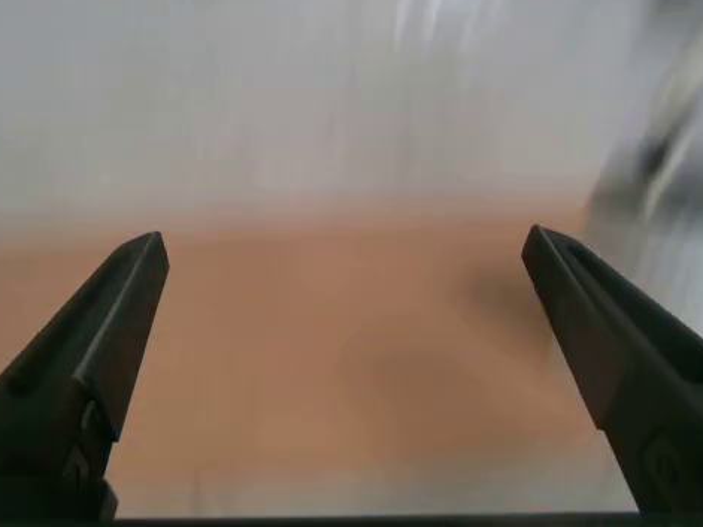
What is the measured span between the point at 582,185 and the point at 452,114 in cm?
26.0

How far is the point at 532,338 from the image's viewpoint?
50.8cm

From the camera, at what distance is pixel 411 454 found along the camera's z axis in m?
0.40

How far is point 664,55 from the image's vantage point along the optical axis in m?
0.93

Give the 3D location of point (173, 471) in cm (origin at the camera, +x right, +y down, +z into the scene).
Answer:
(-13.9, 16.2, 36.8)

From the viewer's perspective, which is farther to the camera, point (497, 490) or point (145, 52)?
point (145, 52)

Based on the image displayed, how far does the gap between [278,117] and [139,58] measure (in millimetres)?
248

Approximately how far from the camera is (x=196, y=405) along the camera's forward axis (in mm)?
411

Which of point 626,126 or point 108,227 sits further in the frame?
point 626,126

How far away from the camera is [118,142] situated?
844 mm

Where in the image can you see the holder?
(700,230)

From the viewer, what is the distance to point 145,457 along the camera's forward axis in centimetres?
36.6

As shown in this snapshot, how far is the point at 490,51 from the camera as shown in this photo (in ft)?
2.87

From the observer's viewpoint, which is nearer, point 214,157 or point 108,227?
point 108,227

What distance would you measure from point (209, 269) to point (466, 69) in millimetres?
591

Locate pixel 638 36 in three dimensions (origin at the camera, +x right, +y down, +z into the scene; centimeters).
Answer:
(50.8, -40.4, 90.8)

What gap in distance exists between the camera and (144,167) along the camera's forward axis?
876mm

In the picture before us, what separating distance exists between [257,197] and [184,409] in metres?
0.46
